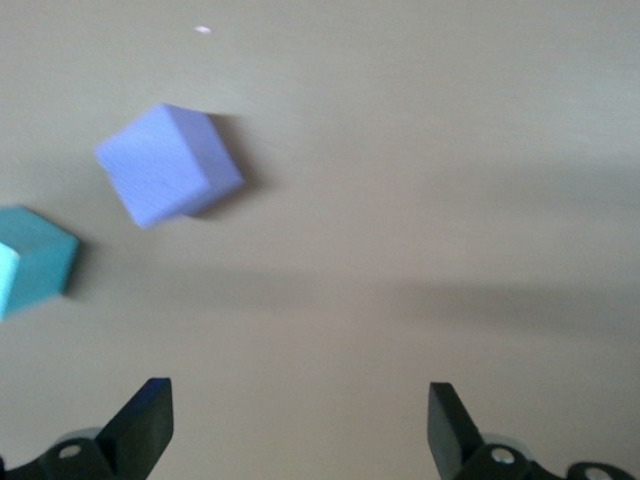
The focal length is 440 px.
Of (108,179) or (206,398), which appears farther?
(206,398)

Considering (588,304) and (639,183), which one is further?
(588,304)

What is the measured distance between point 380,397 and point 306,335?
7.8 centimetres

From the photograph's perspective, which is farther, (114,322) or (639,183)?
(114,322)

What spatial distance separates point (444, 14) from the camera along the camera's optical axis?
0.28 meters

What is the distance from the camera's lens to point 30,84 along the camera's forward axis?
13.73 inches

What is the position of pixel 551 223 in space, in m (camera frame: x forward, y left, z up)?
(0.296, -0.160, 0.012)

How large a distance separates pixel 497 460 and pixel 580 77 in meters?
0.27

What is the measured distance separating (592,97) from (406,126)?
11.9cm

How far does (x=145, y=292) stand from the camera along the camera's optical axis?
36.8cm

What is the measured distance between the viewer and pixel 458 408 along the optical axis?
130mm

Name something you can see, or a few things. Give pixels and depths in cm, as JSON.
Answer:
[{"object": "teal block", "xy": [16, 260], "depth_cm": 31.8}, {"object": "loose purple block", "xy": [170, 164], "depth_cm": 27.7}]

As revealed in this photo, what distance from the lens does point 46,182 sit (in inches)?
14.37

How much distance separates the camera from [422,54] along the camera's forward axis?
28.9 cm

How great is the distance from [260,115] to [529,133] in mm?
187

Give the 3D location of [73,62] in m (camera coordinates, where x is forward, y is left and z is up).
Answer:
(0.338, 0.191, 0.138)

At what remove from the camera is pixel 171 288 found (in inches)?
14.29

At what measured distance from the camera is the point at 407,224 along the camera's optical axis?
31.5 cm
